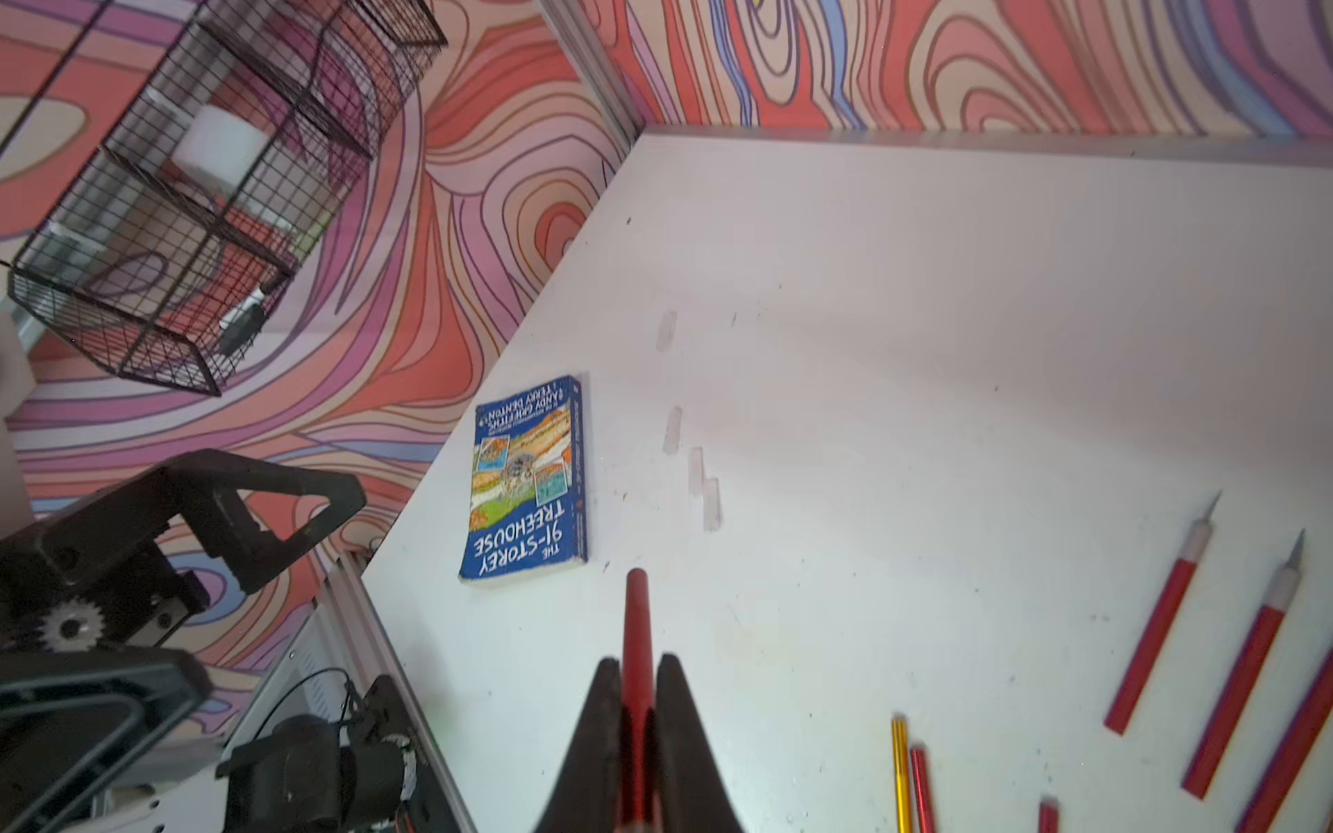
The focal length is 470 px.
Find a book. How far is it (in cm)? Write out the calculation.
Position in the image: (525, 518)
Opposite edges: (516, 394), (523, 572)
Span in pixels = sqrt((523 - 516)^2 + (572 - 394)^2) = 178 px
True span ≈ 19.3 cm
Depth = focal length * true span / span in pixels = 470 * 19.3 / 178 = 51.0 cm
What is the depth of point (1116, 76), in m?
0.350
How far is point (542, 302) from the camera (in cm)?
65.0
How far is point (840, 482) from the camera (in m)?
0.365
